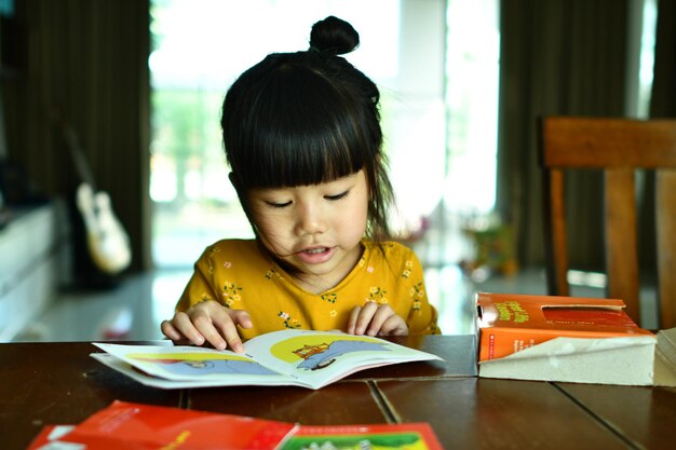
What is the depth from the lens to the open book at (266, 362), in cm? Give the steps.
Opposite edges: (94, 358), (443, 360)
Physical span across the line of sight ≈ 34.0 cm
Span in pixels = √((443 − 94)² + (360 − 358)²) = 349 px
Focal length ≈ 760 px
Depth = focal length × physical span / span in pixels = 760 × 34.0 / 349 = 74.0 cm
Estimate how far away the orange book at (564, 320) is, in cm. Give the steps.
Opposite edges: (477, 341), (654, 334)
Physical span across the line of sight ≈ 18.2 cm
Span in pixels = √((654 − 477)² + (341 − 334)²) = 177 px
Depth = focal length × physical span / span in pixels = 760 × 18.2 / 177 = 78.1 cm
